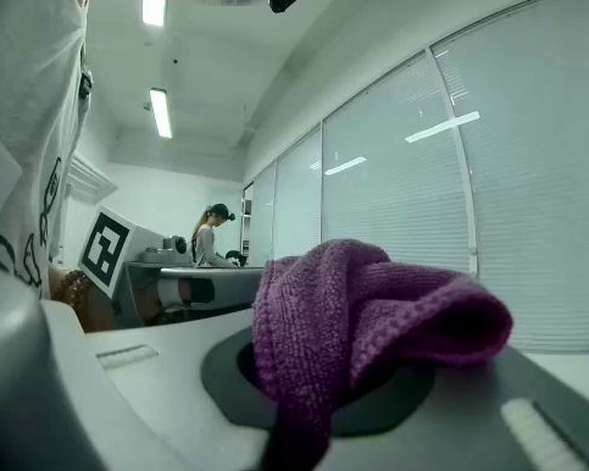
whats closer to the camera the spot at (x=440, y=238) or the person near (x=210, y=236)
the spot at (x=440, y=238)
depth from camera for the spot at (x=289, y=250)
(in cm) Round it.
about 215 cm
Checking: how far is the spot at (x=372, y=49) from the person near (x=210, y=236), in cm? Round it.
about 225 cm
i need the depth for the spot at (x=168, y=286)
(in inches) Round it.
about 6 in
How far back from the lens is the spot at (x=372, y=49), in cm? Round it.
about 98 cm
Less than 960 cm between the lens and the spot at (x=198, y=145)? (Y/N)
Y
